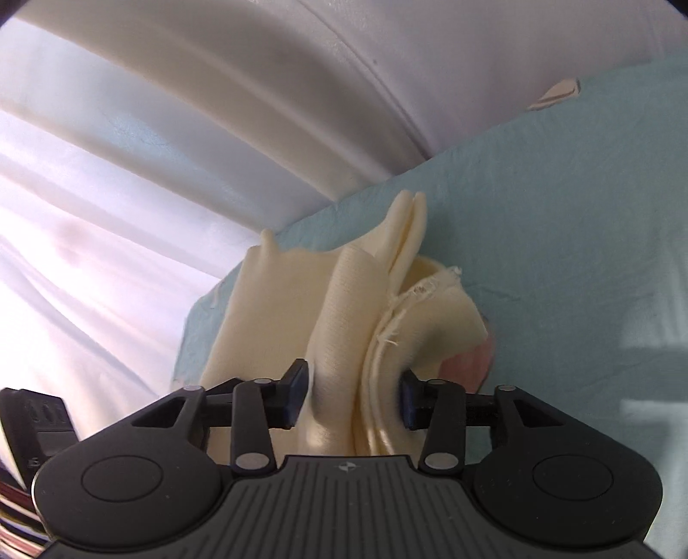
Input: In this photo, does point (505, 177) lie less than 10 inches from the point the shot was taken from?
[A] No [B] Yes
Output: B
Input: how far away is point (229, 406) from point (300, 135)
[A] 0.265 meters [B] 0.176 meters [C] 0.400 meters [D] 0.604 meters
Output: A
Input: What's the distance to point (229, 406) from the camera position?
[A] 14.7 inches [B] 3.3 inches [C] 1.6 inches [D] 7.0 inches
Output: B
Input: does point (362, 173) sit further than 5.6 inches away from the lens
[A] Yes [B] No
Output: A
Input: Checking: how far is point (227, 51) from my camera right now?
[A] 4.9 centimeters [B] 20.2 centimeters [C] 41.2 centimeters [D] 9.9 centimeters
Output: B
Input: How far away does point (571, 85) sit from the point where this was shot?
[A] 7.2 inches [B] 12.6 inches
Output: A
